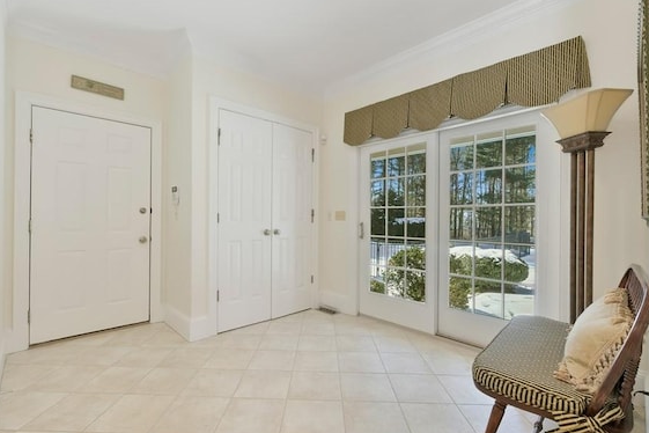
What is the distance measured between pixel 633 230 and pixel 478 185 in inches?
38.0

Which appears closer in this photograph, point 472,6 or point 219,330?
point 472,6

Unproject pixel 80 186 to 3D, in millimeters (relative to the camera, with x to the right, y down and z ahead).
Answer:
(-2117, -253, 2646)

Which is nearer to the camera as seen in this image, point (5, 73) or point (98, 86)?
point (5, 73)

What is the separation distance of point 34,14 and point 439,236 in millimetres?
3665

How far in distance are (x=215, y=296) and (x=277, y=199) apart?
3.79 feet

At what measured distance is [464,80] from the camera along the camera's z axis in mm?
2643

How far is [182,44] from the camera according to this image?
274 cm

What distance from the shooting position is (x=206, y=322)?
2734 mm

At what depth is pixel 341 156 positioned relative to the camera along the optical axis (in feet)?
11.8

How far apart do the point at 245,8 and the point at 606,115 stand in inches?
91.6

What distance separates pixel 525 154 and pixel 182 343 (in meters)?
3.07

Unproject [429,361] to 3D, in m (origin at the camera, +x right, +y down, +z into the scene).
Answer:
(0.77, 1.07, 2.34)

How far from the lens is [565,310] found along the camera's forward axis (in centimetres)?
219

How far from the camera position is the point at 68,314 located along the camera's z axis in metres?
2.56

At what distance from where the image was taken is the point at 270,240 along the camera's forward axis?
3269mm

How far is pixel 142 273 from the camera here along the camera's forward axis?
300 cm

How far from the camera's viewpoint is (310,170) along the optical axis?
3666 mm

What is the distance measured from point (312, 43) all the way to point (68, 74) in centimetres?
209

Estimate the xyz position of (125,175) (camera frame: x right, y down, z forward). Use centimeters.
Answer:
(-188, -38, 291)

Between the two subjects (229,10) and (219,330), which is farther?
(219,330)
